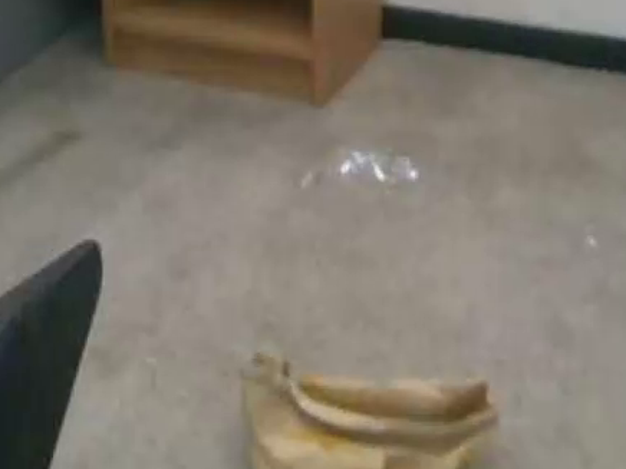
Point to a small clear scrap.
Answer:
[361,167]

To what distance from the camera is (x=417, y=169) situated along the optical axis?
93.0 cm

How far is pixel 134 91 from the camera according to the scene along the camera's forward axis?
1.134 metres

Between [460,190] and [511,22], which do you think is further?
[511,22]

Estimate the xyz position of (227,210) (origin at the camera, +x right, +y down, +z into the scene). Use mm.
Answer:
(-102, -23, 852)

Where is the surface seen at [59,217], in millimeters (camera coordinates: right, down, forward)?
(-297, -16, 839)

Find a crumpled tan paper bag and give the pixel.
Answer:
(365,430)

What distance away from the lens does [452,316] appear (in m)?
0.697

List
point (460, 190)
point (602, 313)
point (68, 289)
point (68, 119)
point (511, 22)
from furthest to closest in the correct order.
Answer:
point (511, 22) > point (68, 119) > point (460, 190) > point (602, 313) > point (68, 289)

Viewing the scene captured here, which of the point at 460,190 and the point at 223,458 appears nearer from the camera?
the point at 223,458

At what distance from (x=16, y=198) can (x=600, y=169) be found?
74.9 cm

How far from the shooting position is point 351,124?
1.041m

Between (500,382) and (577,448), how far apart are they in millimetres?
81

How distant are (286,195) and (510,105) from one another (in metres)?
0.420

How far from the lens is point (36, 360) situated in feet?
0.357

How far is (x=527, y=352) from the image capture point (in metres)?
0.655

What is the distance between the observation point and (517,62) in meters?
1.242

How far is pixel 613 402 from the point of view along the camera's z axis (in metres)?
0.606

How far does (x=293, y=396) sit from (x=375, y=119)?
58.7cm
